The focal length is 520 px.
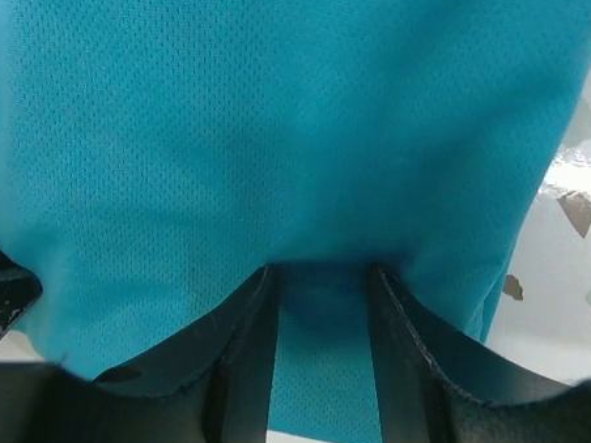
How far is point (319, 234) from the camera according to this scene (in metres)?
0.140

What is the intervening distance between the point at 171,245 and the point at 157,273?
13 mm

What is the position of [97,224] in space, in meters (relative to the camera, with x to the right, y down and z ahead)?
(-0.058, 0.001, 0.155)

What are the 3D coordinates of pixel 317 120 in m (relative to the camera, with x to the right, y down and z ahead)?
(0.005, -0.024, 0.125)

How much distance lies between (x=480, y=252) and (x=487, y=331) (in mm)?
31

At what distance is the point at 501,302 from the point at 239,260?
0.254ft

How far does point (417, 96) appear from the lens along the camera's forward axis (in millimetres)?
118

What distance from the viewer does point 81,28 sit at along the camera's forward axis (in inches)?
5.07

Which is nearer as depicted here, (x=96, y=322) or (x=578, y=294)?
(x=578, y=294)

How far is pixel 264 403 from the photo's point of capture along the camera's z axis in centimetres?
11.8

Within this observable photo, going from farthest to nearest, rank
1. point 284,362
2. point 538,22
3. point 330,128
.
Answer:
point 284,362, point 330,128, point 538,22

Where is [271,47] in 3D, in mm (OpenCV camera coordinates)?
(-6, -40, 120)

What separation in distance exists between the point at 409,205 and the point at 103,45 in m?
0.087

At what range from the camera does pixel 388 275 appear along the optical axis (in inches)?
5.26

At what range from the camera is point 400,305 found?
10.9 cm

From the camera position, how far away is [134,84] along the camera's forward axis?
133mm

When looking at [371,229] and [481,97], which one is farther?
[371,229]

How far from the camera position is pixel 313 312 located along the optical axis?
0.153 m

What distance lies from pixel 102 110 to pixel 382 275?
85mm

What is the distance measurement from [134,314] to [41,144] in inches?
2.35

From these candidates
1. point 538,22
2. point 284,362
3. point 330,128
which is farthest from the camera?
point 284,362

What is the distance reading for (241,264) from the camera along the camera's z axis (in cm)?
15.2

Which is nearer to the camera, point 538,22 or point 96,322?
point 538,22
